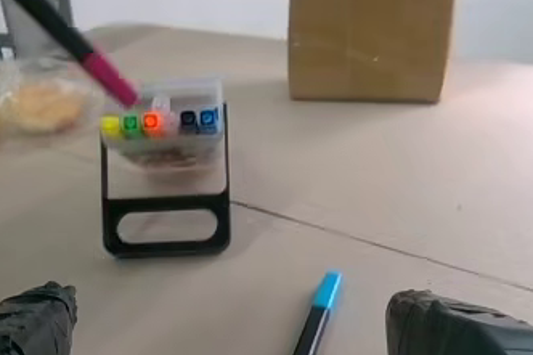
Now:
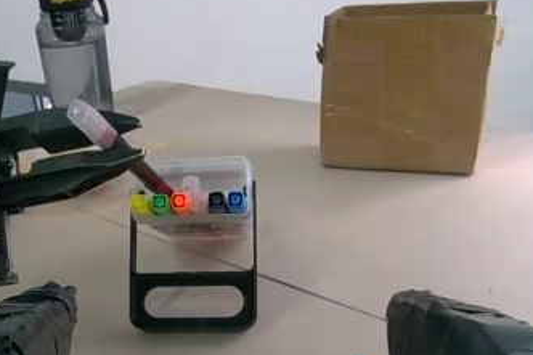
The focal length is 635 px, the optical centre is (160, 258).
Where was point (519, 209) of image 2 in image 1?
[484, 133]
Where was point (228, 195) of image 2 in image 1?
[200, 114]
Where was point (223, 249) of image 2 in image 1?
[195, 178]
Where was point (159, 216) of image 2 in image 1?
[130, 139]
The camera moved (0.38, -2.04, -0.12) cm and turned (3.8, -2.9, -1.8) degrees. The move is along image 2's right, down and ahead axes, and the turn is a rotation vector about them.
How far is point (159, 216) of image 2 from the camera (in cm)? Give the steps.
In image 1: (130, 139)
Lens distortion: small
Corrected for the turn = (130, 139) rotated by (-3.8, 2.9, 1.8) degrees = (165, 182)
Disparity in y = 182 - 216 = -34 px
Pixels from centre = 182 - 258 = -76 px
Depth = (focal length * move down - pixels from centre * move ahead) / disparity = (635 * (-2.04) - (-76) * (-0.12)) / (-34) = (-1295.4 - 9.12) / (-34) = -1304.52 / (-34) = 38.4 cm
